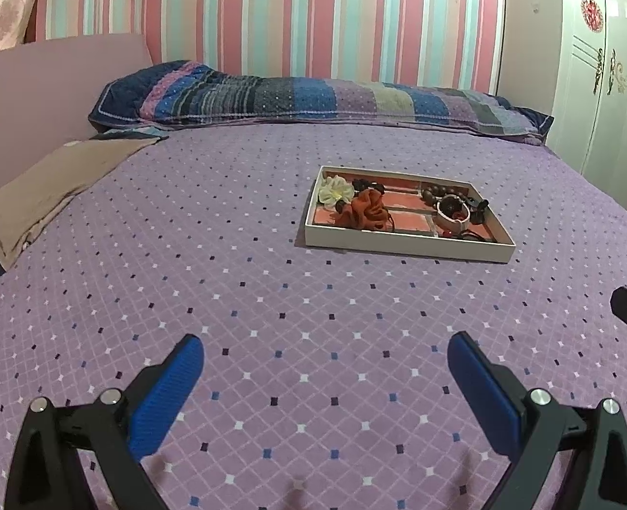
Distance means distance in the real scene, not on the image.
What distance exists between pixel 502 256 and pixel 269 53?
166.1 centimetres

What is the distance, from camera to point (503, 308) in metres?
0.322

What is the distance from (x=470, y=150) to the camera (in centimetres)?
91.0

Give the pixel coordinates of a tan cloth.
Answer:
(43, 191)

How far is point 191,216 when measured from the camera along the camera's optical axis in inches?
19.35

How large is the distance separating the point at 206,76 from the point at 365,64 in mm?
911

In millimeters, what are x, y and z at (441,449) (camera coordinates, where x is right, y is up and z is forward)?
(105, -165, 194)

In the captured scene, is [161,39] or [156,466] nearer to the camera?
[156,466]

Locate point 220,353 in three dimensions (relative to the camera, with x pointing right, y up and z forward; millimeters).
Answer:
(-92, -97, 275)

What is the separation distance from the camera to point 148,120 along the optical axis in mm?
1034

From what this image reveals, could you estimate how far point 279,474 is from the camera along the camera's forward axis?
0.183 metres

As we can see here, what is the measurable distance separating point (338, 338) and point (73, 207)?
66.4cm

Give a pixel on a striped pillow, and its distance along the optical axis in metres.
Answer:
(323, 99), 1.052 metres

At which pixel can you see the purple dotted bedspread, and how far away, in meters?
(275, 316), 0.318 meters

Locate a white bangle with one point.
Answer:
(452, 215)

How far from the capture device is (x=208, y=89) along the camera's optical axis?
112.7 centimetres

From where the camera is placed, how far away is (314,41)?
1.394 meters

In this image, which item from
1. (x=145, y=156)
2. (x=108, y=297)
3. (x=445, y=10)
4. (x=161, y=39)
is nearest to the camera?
(x=108, y=297)

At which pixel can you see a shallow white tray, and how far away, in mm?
[401,249], 412 mm

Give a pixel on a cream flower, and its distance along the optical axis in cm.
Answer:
(335, 191), 52.0 cm

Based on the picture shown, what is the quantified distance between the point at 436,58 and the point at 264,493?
79.38 inches

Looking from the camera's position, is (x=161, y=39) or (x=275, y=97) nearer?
(x=275, y=97)

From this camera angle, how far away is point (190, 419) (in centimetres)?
21.4
